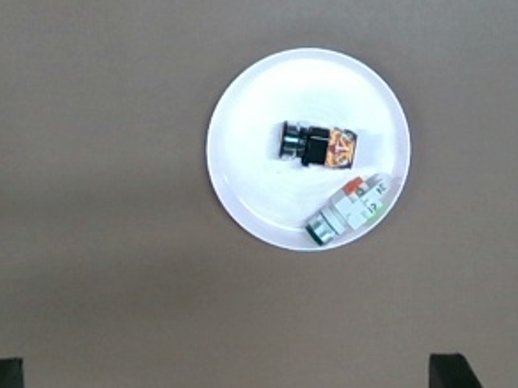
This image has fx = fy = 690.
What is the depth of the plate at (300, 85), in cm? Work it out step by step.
Actual size ≈ 18.6 cm
Opposite edges: (209, 125), (407, 174)
Size in the image = sqrt((407 - 209)^2 + (174 - 125)^2) = 204 px
Distance = focal length * actual size / size in the image = 690 * 18.6 / 204 = 62.9 cm
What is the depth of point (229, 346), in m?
0.652
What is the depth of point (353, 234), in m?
0.622
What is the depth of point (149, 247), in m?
0.646
